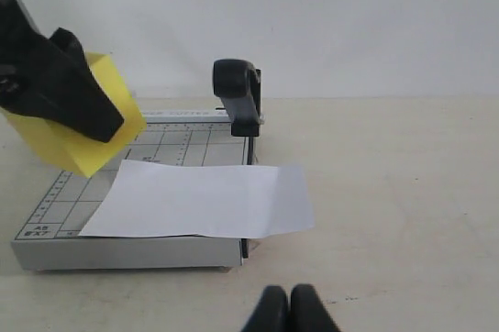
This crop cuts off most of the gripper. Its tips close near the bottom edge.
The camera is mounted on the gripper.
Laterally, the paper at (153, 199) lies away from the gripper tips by 116 millimeters left.
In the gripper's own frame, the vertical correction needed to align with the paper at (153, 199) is 68 millimeters down.
